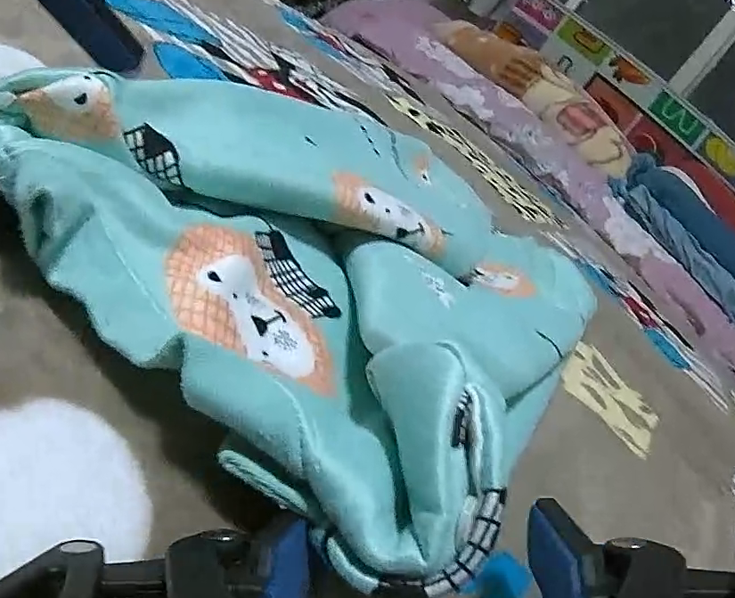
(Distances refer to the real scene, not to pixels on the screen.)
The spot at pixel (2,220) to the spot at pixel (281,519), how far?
11.0 cm
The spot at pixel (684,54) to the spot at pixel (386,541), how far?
193.1 cm
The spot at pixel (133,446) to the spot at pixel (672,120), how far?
180.8 cm
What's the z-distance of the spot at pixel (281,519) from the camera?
12.4 cm
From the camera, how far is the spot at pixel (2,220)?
16.0 cm
